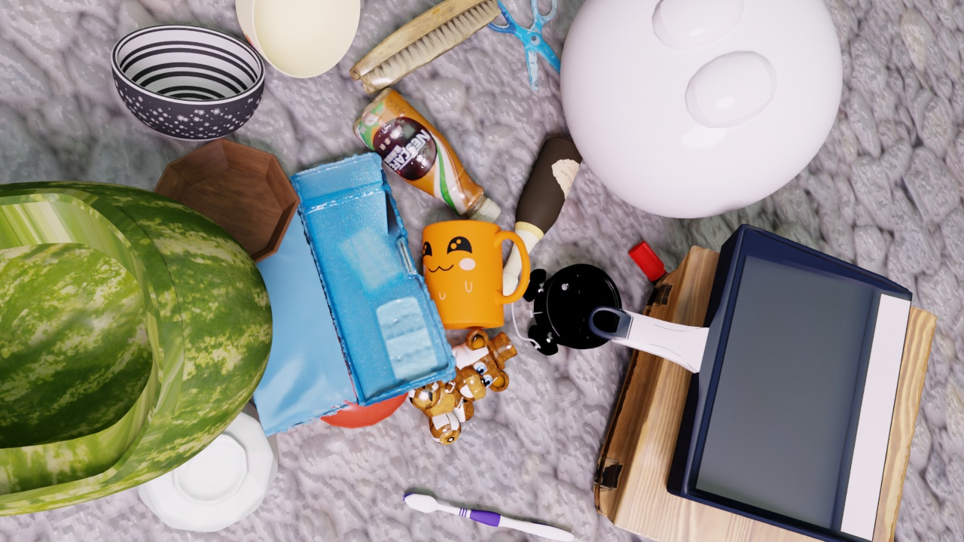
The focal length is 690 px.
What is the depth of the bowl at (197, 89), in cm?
60.4
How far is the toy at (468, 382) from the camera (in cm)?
66.4
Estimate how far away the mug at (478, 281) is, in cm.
66.2
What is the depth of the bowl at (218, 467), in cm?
57.3
